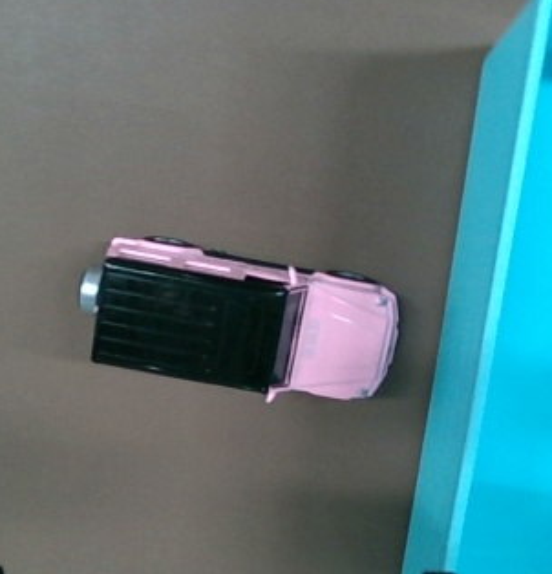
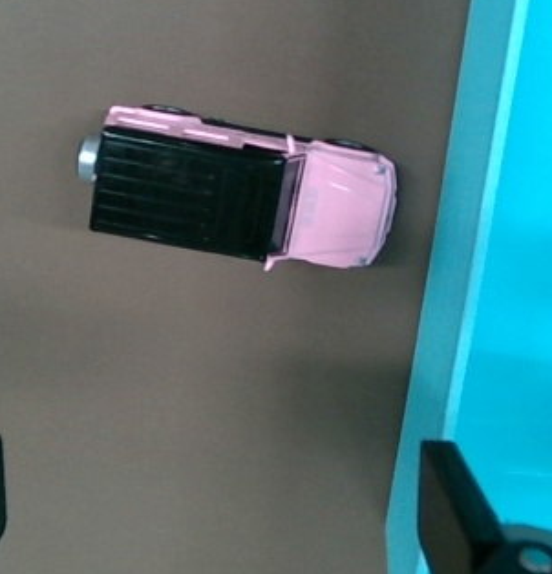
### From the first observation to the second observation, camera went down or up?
down

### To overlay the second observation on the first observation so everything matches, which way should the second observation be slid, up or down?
down

